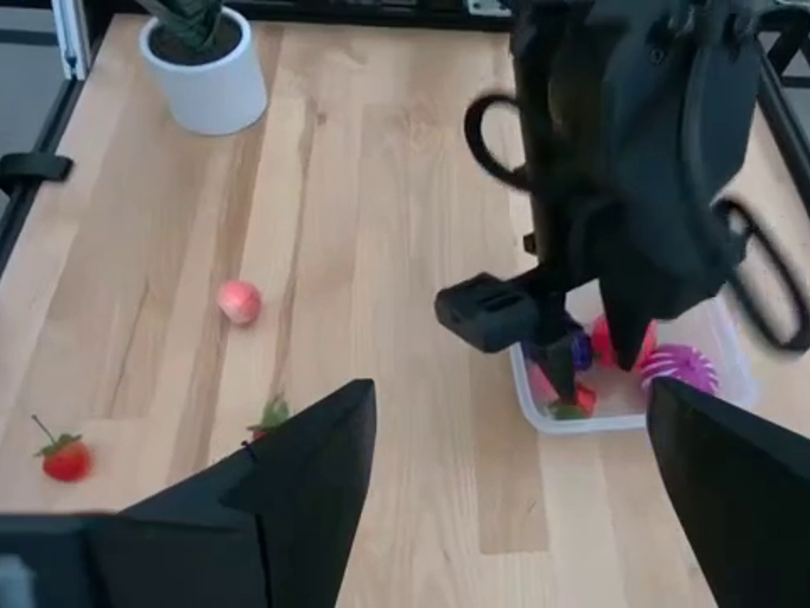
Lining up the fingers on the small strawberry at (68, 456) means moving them 269 mm to the left and 164 mm down.
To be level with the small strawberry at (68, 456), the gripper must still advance 204 mm.
